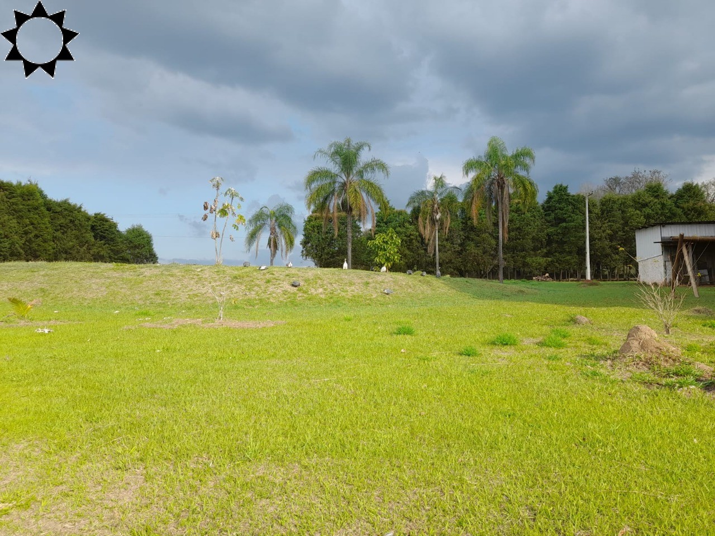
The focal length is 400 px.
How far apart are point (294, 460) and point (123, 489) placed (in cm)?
118

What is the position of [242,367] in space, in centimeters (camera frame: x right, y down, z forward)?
(-173, 148, 605)

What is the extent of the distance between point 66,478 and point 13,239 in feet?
143

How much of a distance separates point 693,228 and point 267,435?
111 feet

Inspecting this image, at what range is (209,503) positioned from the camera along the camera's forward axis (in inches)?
103

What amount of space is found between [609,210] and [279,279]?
38.0 meters

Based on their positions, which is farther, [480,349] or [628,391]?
[480,349]

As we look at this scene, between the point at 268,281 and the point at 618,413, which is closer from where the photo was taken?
the point at 618,413

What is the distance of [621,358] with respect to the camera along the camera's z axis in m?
6.01

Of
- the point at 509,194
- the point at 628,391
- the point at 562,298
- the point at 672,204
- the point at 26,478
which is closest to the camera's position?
the point at 26,478

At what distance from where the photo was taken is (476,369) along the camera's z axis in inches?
225

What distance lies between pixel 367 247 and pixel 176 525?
42655 mm

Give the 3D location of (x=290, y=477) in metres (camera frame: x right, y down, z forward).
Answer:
(-0.48, 1.50, 2.89)

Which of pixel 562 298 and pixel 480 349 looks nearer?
pixel 480 349

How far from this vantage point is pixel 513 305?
51.7ft

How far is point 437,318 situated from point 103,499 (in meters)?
10.1

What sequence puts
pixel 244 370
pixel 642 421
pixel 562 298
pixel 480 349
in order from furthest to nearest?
1. pixel 562 298
2. pixel 480 349
3. pixel 244 370
4. pixel 642 421

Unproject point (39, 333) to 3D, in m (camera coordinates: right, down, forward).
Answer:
(-7.43, 1.53, 9.45)

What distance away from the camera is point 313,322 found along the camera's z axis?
11367mm

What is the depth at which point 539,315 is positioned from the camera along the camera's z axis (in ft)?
40.2

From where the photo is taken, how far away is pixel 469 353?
669 centimetres

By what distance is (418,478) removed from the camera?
285 cm

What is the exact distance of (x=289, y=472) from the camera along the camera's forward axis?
2959 mm
